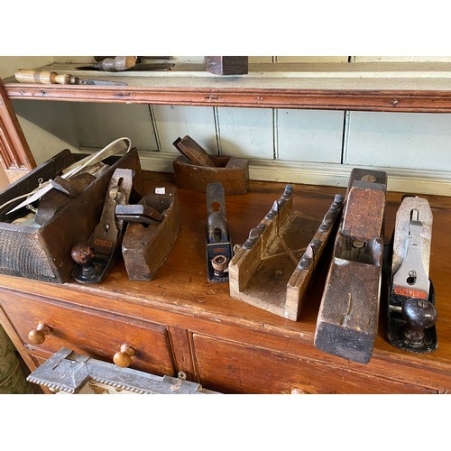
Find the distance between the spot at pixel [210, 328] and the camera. Maybe 88.8 cm.
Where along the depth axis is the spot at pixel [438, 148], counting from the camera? Approximately 103.2 cm.
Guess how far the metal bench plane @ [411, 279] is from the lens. It's roughly 78.9 cm from the lens.
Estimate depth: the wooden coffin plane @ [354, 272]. 77.1 cm, roughly.
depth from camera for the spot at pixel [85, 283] The depth is 91.8 cm.
